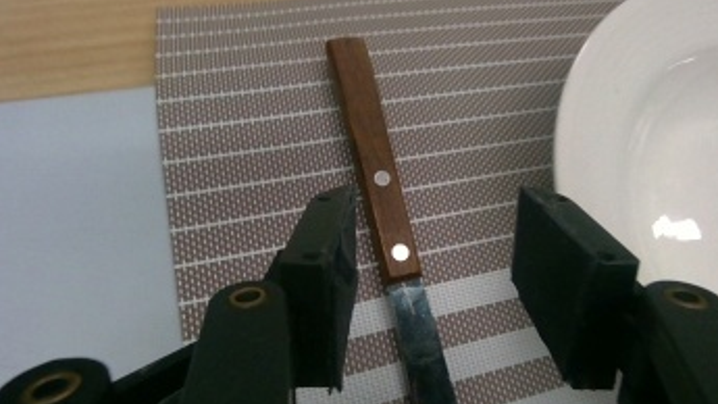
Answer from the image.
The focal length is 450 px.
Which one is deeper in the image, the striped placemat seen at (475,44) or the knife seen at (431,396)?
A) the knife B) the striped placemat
B
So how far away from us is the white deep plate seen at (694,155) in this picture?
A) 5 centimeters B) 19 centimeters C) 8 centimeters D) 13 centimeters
B
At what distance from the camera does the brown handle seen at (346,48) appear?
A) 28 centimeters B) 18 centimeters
B
